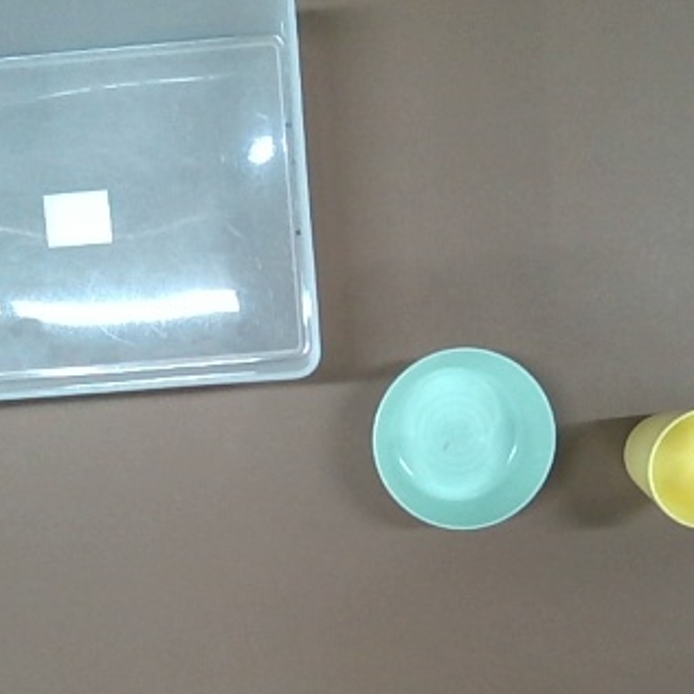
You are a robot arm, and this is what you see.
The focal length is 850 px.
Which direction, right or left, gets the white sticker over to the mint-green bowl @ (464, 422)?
right
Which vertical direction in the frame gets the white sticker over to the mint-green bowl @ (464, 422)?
down
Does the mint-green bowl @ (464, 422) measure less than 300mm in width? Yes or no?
yes
